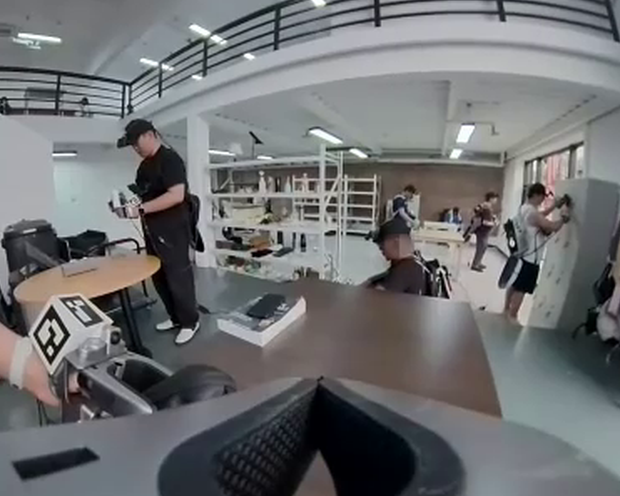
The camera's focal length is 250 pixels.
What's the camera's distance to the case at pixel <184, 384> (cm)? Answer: Looking through the camera, the case at pixel <184, 384> is about 22.2 cm away.
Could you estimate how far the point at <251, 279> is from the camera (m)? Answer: Seen from the camera, the point at <251, 279> lies at a depth of 3.535 m.
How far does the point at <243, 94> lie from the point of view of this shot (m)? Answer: The distance between the lens and the point at <243, 94> is 2.852 m.
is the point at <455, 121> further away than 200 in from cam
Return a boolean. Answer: false
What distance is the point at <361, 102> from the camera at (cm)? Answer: Along the camera's viewing axis, the point at <361, 102> is 358.1 cm out.
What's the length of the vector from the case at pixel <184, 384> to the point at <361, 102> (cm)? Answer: Taking depth into account, the case at pixel <184, 384> and the point at <361, 102> are 423.0 cm apart.
